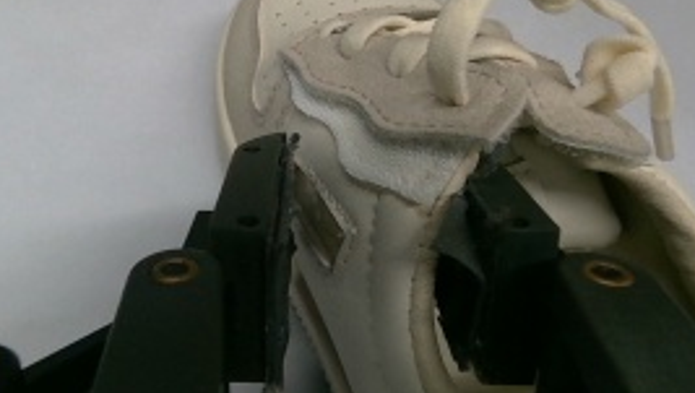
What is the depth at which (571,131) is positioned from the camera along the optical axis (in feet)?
0.319

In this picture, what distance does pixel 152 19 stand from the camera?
0.176 metres

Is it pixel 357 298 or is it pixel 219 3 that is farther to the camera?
pixel 219 3

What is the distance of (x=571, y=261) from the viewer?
0.077 metres

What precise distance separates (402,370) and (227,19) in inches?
4.93

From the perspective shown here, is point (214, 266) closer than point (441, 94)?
Yes

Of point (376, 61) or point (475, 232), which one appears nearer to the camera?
point (475, 232)

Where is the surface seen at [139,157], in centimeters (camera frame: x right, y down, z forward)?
(-5.8, -1.1, 15.3)

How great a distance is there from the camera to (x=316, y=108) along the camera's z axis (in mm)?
103

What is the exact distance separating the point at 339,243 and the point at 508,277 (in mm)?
29

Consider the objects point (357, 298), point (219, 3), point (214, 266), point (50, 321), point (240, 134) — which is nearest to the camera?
point (214, 266)

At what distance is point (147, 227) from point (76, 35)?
0.071m

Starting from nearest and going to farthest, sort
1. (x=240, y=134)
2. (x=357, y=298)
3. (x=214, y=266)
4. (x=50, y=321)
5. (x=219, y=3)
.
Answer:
(x=214, y=266)
(x=357, y=298)
(x=50, y=321)
(x=240, y=134)
(x=219, y=3)

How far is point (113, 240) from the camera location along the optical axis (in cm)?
14.1

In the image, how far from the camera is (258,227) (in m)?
0.076

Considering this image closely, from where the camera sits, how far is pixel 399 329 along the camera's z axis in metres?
0.089

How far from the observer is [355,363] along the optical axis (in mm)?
97

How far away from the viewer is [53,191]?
14.4cm

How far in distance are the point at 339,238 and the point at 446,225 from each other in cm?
1.8

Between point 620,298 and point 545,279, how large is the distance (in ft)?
0.035

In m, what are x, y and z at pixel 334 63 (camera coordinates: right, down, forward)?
(-0.003, -0.026, 0.111)

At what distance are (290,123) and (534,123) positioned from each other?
45 millimetres

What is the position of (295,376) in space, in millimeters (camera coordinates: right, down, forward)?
(-12, 42, 136)
